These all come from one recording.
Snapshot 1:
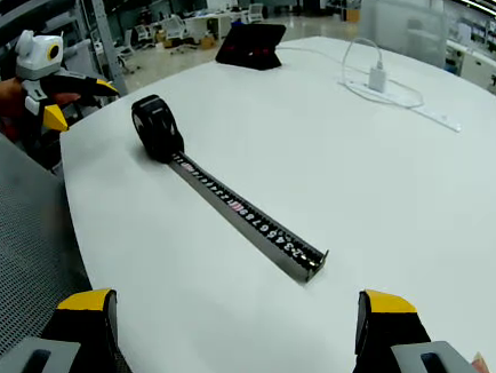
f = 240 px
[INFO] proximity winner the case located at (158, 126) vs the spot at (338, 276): the spot at (338, 276)
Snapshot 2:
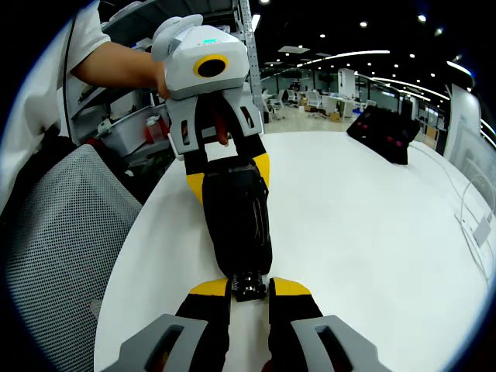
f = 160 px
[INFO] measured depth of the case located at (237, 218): 0.11 meters
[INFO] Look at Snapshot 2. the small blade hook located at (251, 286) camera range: 0.11 meters
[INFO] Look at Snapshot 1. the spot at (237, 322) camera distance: 0.17 meters
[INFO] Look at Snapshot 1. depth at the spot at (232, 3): 4.54 meters
